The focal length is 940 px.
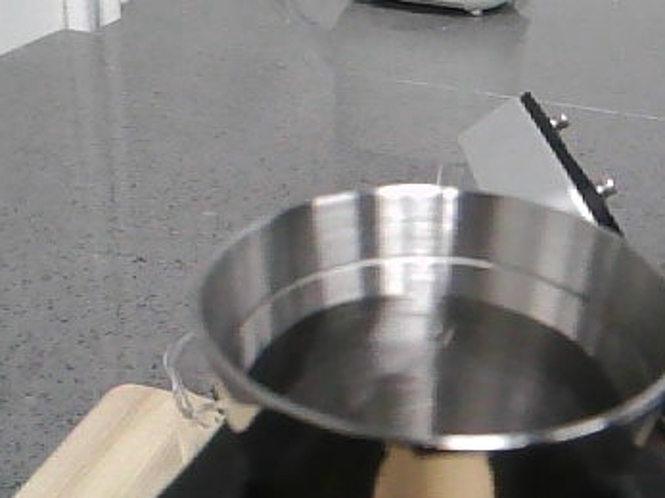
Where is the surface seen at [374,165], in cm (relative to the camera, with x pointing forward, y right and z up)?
(63.0, 2.8, 5.6)

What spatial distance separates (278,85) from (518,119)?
0.513 metres

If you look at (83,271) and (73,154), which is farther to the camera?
(73,154)

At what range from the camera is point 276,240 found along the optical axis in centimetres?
10.6

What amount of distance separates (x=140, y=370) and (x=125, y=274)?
83 millimetres

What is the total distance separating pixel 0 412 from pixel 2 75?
404 mm

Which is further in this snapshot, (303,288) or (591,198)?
(591,198)

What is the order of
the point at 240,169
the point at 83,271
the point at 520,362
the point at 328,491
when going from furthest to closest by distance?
the point at 240,169
the point at 83,271
the point at 520,362
the point at 328,491

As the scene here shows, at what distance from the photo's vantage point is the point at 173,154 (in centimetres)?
63.2

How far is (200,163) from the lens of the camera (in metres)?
0.620

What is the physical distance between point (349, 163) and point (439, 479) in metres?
0.563

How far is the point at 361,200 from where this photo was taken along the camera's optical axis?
0.368 feet

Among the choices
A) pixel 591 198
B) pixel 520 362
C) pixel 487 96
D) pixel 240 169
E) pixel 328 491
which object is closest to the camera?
pixel 328 491

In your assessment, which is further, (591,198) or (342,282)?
(591,198)

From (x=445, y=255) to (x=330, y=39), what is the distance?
0.785 m

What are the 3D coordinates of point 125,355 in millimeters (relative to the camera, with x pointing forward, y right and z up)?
(436, -91, -47)

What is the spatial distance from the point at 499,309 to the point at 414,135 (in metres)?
0.582

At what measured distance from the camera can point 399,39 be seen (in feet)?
2.903

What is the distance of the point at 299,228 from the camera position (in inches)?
4.27

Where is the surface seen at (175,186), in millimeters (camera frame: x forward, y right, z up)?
(590, -95, 39)

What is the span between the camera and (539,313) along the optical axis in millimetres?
107

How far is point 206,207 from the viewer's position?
56.6 centimetres

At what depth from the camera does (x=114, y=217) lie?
0.552m
